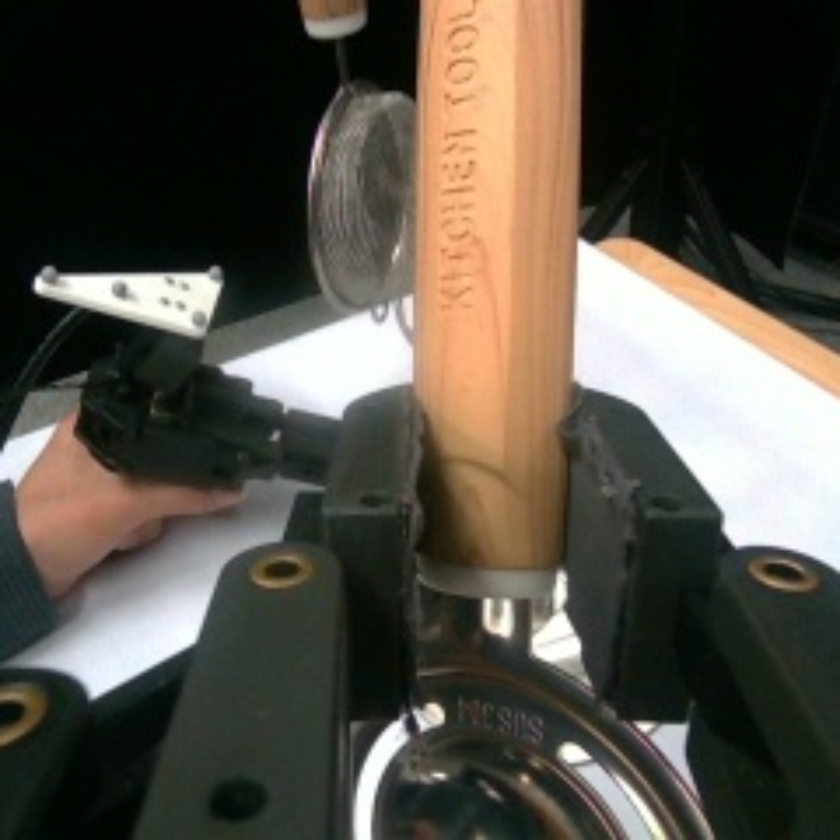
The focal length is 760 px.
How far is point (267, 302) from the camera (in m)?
1.47
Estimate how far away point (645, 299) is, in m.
0.57
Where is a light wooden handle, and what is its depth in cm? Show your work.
Location: (498, 43)
Edge pixels: (419, 283), (573, 285)
Size in the image = √((573 - 419)² + (285 - 283)²) = 154 px
Actual size ≈ 2.0 cm
Depth = focal length · actual size / size in the image = 760 · 2.0 / 154 = 9.9 cm
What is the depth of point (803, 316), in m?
1.56
